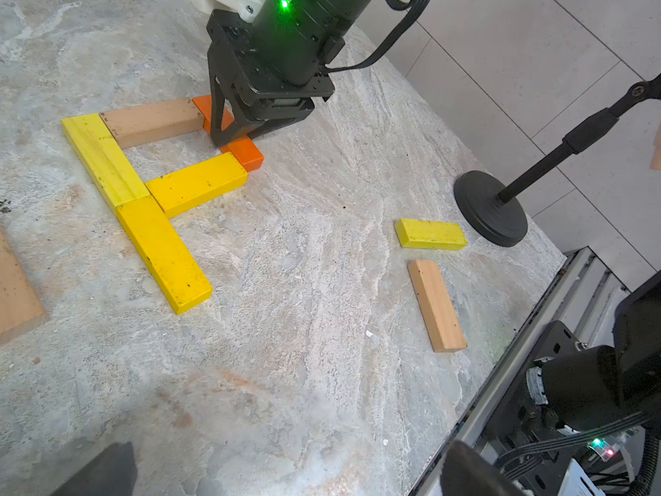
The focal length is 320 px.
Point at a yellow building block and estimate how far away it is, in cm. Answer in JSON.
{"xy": [205, 180], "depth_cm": 28.5}
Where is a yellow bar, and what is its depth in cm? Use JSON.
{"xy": [121, 186], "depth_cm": 25.4}
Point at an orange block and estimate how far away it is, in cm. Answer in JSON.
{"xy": [244, 150], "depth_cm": 31.9}
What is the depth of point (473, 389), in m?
0.30
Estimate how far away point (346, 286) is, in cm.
30.3
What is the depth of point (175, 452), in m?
0.20
